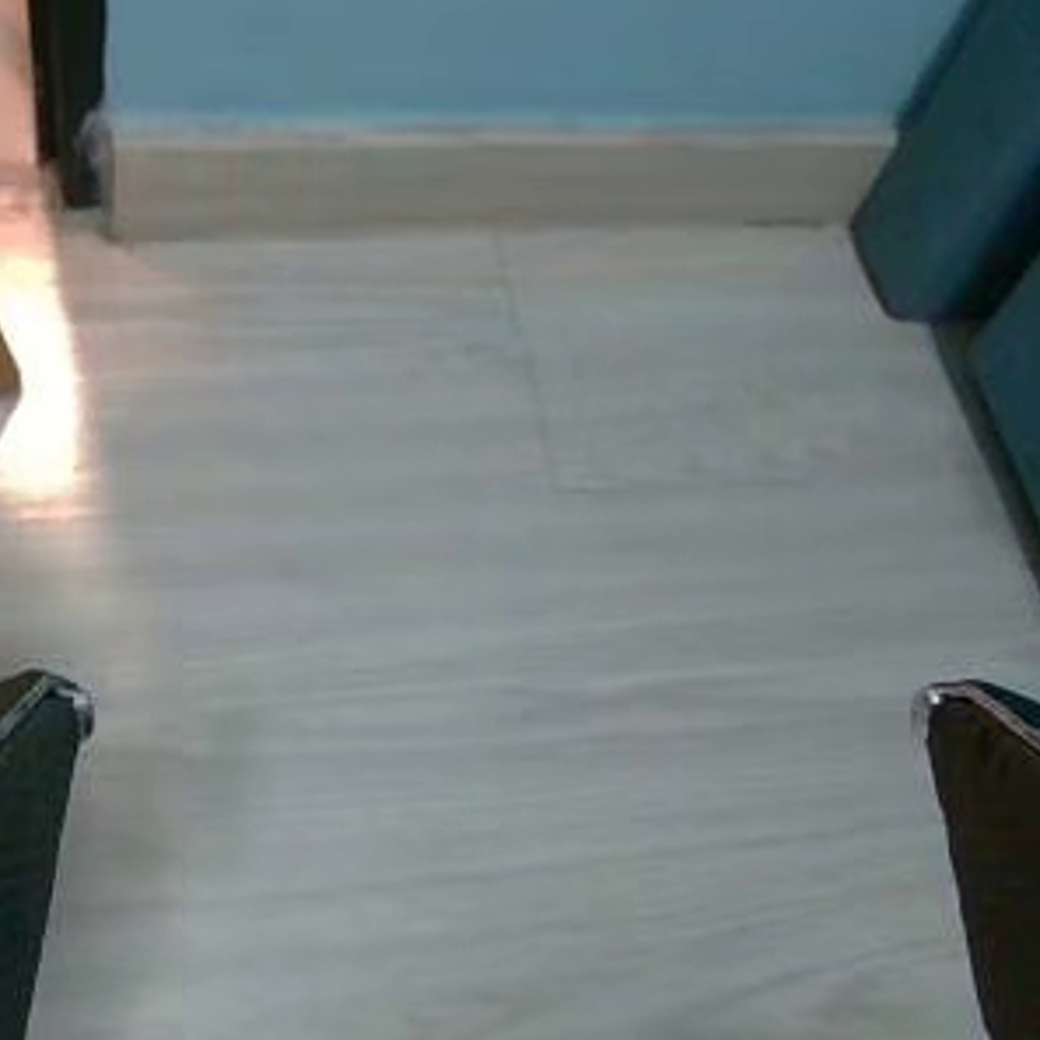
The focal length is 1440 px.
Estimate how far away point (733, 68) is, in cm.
81.9
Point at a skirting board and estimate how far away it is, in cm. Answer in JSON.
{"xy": [176, 183], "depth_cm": 82.7}
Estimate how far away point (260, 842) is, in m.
0.64
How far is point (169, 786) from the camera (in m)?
0.65
